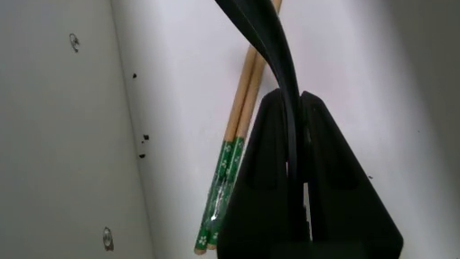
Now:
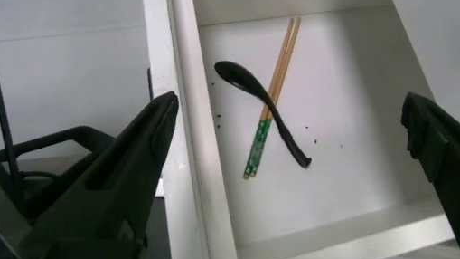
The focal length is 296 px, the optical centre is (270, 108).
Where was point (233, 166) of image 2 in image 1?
[176, 229]
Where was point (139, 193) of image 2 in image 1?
on the gripper
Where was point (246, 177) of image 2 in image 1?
[199, 251]
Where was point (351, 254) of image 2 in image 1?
out of view
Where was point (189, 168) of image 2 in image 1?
out of view
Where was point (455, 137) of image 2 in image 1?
on the gripper
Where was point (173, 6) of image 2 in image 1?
out of view
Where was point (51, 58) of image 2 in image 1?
out of view
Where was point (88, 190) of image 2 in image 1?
on the gripper
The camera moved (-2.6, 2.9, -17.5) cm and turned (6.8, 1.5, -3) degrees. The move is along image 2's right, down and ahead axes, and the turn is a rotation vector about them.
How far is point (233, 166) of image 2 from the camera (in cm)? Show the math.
Same point in image 1: (176, 229)
Lens distortion: small
Corrected for the turn = (176, 229) rotated by (-6.8, -1.5, 3) degrees = (154, 268)
Parallax in y = 268 - 166 = 102 px
Pixels from centre = 268 - 108 = 160 px
Depth = (focal length * move down - pixels from centre * move ahead) / parallax = (296 * 2.9 - 160 * (-17.5)) / 102 = (858.4 - (-2800)) / 102 = 3658.4 / 102 = 35.9 cm
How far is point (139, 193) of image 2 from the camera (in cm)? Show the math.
Same point in image 1: it moves with the camera, so can't triangulate
Depth ~ 8.7 cm
